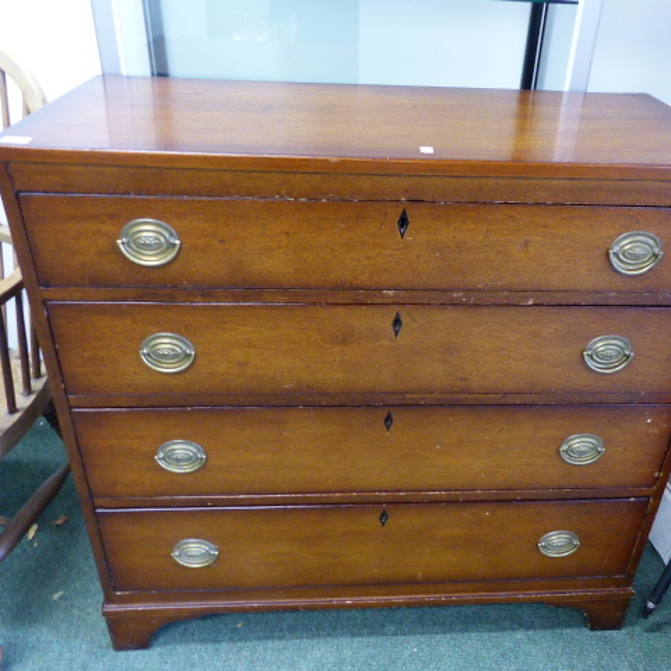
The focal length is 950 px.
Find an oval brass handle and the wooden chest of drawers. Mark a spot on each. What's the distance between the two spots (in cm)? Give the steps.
Oval brass handle: at (148, 242), depth ≈ 116.4 cm
Wooden chest of drawers: at (371, 334), depth ≈ 126.2 cm
Gap in the image plane ≈ 29.2 cm
Depth gap = 126.2 − 116.4 = 9.8 cm
Distance = √(gap in the image plane² + depth gap²) = √(29.2² + 9.8²) = 30.8 cm
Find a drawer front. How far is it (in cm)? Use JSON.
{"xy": [373, 246], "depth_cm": 119.4}
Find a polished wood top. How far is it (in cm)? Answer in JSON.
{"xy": [371, 132], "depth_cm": 123.1}
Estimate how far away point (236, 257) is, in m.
1.184
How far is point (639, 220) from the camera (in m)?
1.207
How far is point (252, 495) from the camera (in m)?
1.396
